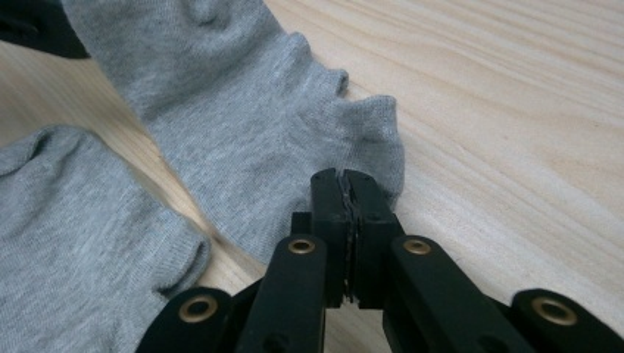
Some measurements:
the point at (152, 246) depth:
11.5 cm
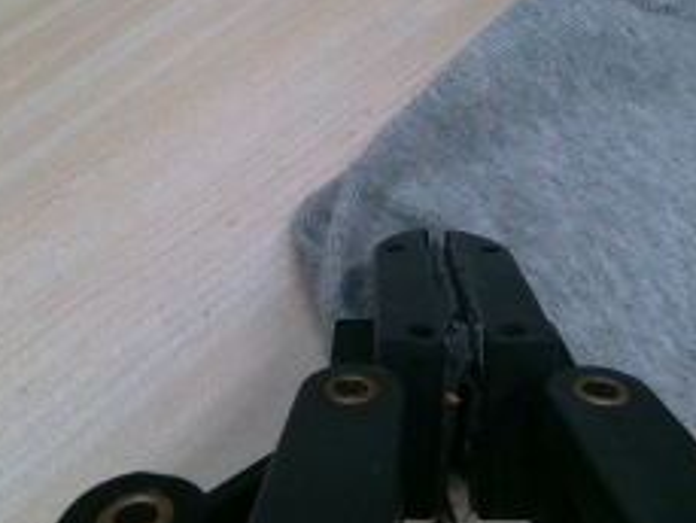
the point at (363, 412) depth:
6.8 cm
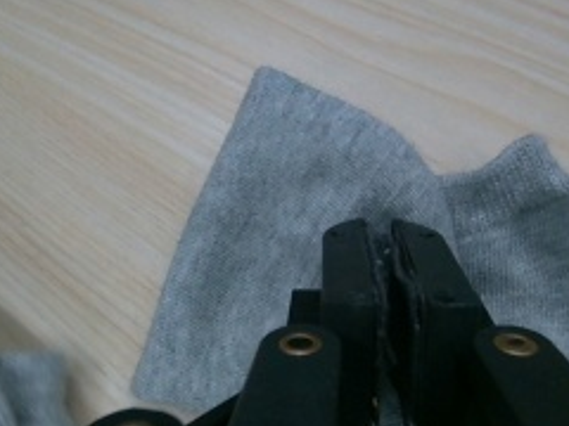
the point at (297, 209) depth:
10.0 cm
